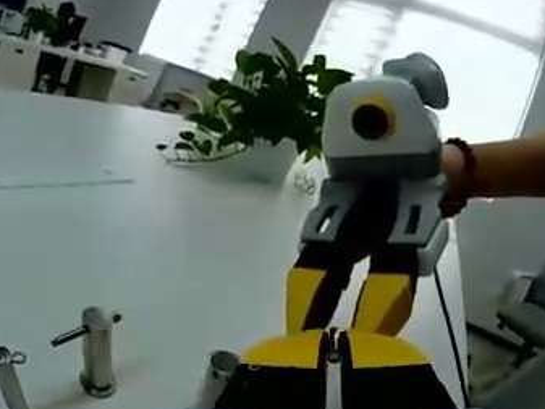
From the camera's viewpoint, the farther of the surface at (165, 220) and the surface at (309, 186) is the surface at (309, 186).
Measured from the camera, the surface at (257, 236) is 54.0 centimetres away.
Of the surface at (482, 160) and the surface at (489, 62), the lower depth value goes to the surface at (482, 160).
